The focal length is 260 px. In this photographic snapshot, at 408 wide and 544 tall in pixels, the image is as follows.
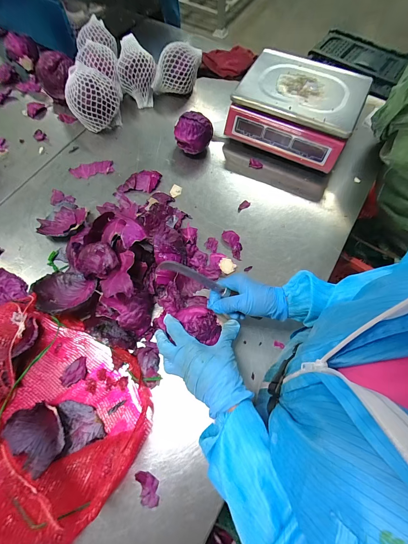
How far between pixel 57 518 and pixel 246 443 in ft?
0.854

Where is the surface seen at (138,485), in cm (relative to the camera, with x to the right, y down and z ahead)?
(-10.6, 34.1, 41.5)

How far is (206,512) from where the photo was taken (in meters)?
0.401

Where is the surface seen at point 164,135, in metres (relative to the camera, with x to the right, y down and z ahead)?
(-0.110, -0.383, 0.725)

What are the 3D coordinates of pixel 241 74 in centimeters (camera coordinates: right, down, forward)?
(11.8, -61.7, 80.8)

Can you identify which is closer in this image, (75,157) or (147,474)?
(147,474)

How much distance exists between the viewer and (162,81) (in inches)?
29.51

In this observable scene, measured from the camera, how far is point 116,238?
49.9 cm

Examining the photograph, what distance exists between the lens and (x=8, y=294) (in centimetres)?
53.6

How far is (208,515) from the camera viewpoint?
0.399m

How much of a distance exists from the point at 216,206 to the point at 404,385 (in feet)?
1.752

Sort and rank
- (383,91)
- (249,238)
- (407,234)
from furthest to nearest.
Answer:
(383,91) > (407,234) > (249,238)

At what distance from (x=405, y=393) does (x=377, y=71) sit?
1.744m

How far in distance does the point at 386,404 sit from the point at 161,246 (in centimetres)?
43.5

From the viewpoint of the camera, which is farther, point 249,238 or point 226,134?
point 226,134

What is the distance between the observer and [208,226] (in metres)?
0.615

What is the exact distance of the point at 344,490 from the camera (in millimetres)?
154

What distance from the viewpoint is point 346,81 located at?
2.084 ft

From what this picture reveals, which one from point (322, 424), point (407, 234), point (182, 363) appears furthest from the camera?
point (407, 234)

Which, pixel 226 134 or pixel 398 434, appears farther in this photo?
pixel 226 134

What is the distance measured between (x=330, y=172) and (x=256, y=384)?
53.3 centimetres

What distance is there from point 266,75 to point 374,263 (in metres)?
0.771

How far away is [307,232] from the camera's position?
1.973 feet
